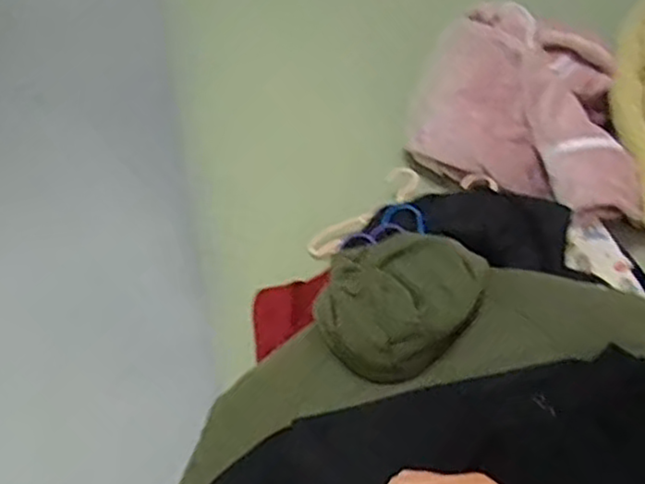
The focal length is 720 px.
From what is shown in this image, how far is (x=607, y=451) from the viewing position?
69.7cm

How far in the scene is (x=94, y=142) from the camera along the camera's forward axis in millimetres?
2403

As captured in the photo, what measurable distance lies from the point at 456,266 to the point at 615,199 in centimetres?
31.4

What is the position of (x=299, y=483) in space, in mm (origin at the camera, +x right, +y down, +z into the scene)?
(-24, 260, 782)

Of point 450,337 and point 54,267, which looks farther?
point 54,267

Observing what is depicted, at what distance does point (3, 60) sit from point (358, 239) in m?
1.829

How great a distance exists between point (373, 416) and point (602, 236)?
1.464 feet

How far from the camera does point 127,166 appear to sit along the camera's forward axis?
8.025 feet

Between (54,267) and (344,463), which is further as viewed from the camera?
(54,267)

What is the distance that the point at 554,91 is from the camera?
3.570ft

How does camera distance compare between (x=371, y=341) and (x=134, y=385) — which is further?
(x=134, y=385)

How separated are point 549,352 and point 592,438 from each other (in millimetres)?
136

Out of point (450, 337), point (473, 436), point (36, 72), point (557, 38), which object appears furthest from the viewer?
point (36, 72)

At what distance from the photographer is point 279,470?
0.791 meters

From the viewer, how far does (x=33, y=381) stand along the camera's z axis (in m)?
2.453

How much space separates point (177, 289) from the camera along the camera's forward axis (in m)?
2.578

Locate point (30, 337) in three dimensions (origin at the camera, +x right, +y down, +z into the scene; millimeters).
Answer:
(-960, 315, 2440)

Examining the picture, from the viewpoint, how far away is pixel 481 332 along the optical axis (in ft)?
2.687

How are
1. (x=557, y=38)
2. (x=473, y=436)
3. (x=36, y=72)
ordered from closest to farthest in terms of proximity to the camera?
(x=473, y=436) < (x=557, y=38) < (x=36, y=72)

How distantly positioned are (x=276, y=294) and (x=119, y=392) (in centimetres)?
174.2

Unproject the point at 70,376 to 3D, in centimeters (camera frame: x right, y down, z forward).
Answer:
(-85.7, 46.0, 252.4)

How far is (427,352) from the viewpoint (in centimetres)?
80.1

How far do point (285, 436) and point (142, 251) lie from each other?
1.856 metres
